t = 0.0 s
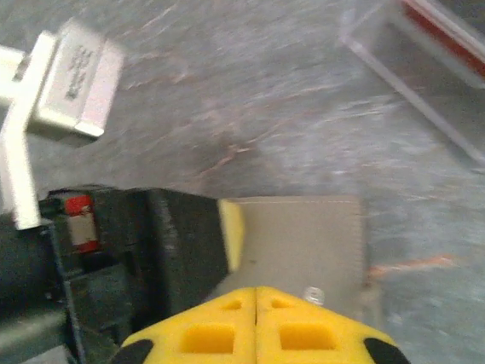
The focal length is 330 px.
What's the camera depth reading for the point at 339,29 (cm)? 19.3
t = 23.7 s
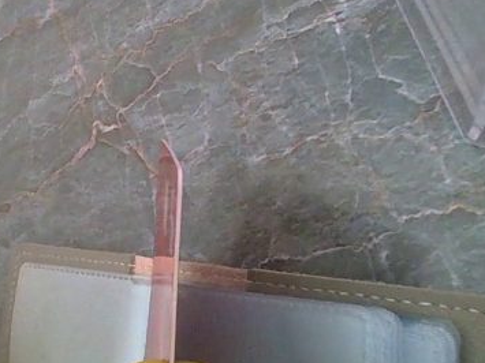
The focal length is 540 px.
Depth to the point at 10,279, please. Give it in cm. 19.1
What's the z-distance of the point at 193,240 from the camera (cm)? 14.4
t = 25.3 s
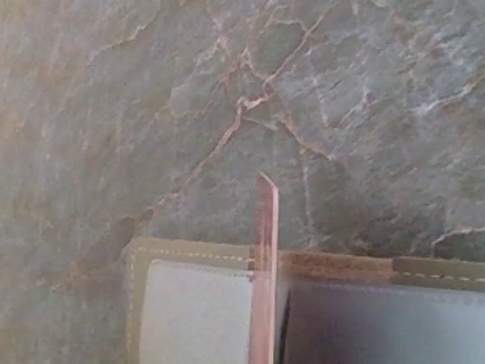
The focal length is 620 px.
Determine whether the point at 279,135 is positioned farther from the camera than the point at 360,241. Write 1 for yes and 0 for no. 1
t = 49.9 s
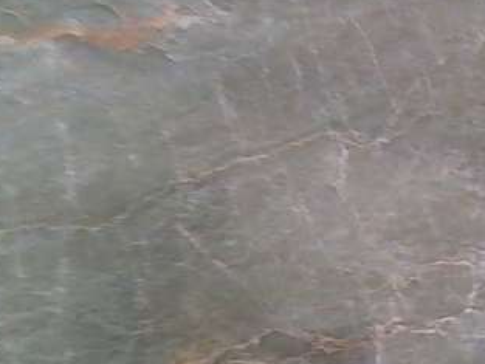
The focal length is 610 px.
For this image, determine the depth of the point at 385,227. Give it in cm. 18.8
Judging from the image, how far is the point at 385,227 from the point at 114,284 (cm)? 8.3
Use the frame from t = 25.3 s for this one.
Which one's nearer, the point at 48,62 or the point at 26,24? point at 48,62
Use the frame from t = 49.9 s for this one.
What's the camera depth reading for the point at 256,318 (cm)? 18.3
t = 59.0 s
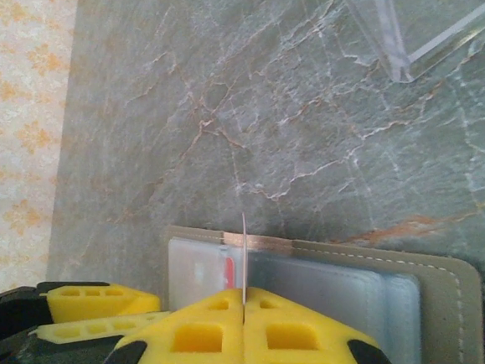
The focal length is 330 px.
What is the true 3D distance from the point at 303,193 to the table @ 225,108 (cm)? 7.2
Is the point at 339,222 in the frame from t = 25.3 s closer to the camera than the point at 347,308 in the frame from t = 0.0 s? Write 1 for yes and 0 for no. 1
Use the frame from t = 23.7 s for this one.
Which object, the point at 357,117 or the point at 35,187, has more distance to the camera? point at 35,187
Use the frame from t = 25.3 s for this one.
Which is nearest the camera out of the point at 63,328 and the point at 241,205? point at 241,205
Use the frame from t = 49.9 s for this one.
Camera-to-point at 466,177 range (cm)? 19.2
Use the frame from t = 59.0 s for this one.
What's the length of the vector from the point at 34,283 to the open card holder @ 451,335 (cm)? 66.6
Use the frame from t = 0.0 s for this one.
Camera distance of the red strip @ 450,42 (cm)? 16.9
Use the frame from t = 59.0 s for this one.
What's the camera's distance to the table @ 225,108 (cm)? 17.4
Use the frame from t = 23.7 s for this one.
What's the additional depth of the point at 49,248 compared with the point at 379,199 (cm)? 6.3
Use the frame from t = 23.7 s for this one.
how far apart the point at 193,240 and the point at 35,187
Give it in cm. 8.1
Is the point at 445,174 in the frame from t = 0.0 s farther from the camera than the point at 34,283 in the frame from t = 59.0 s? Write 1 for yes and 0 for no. 0
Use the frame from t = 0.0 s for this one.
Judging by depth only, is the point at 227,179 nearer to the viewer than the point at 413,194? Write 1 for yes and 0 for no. 0
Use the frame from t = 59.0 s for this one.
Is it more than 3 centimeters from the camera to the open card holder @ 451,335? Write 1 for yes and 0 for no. 1
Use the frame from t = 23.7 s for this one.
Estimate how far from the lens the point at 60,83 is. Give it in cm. 19.5
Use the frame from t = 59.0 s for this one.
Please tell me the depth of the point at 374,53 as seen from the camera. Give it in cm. 10.9
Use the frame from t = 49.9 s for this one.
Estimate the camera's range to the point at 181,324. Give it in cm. 18.1
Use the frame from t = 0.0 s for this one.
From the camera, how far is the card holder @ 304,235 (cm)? 18.8
